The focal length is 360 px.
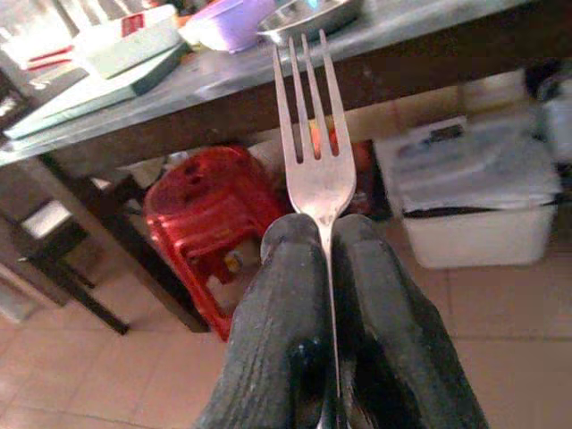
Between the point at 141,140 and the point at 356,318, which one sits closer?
the point at 356,318

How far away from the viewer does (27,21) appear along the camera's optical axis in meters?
1.197

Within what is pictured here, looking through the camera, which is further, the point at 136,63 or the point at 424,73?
the point at 136,63

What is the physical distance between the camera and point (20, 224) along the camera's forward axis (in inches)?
48.53

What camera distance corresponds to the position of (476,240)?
841mm

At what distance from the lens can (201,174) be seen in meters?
0.870

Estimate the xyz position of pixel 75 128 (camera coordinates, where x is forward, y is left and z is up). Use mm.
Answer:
(598, 354, 136)

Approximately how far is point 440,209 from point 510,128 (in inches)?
10.18

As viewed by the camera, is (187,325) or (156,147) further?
(187,325)

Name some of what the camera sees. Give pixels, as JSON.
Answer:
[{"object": "fork", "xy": [307, 134]}]

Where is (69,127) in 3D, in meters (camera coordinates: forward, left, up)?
(0.629, 0.383, 0.144)

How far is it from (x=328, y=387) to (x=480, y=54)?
1.295ft

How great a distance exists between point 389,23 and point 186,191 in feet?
2.000

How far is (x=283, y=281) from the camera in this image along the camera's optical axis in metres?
0.066

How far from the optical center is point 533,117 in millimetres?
809

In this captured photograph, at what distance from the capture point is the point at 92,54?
66.9 centimetres

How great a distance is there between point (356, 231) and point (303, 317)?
0.030 metres

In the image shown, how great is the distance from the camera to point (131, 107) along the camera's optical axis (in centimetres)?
54.1
